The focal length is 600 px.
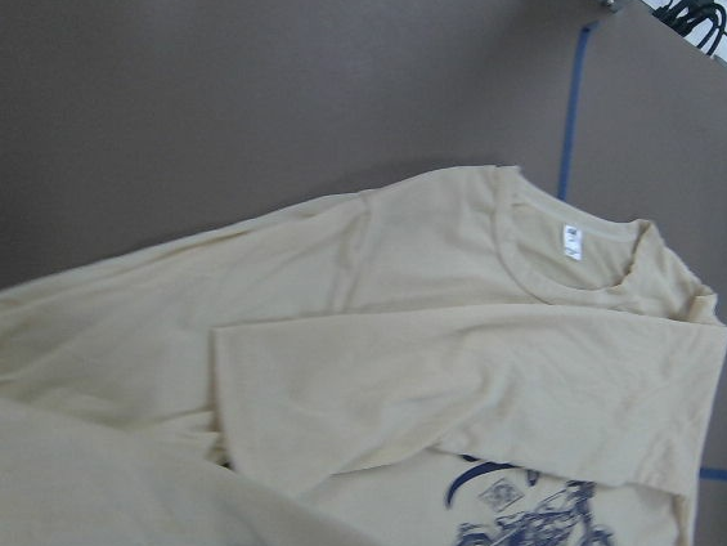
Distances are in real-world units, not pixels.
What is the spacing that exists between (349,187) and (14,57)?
0.607 ft

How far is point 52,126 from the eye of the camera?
0.295 m

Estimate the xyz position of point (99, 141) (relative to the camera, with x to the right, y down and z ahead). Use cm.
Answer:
(-13.2, -6.6, 30.5)

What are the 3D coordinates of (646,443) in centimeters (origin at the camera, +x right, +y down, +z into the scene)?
(23.4, 14.1, 48.4)

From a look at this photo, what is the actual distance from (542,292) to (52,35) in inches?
13.77

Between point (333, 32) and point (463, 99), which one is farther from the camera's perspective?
point (463, 99)

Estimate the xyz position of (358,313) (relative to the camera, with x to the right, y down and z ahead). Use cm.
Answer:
(-0.3, 2.5, 36.8)

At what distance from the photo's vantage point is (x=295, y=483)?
33.4 cm

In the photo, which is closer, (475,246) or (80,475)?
(80,475)

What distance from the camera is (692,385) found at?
512 millimetres

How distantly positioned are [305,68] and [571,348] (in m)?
0.282

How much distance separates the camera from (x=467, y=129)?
1.409ft

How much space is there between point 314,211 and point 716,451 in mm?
455

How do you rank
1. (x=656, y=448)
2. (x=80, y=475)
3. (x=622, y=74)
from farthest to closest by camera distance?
(x=622, y=74)
(x=656, y=448)
(x=80, y=475)

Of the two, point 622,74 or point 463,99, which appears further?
point 622,74

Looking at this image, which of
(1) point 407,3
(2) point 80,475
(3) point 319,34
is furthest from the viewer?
(1) point 407,3

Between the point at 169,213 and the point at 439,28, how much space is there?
234 millimetres

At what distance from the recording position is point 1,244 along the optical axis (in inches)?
11.04

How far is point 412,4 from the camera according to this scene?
414mm

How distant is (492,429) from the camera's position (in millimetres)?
408

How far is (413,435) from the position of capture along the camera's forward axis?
0.373 m

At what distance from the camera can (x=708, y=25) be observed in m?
0.787

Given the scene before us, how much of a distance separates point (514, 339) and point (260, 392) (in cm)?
19.3
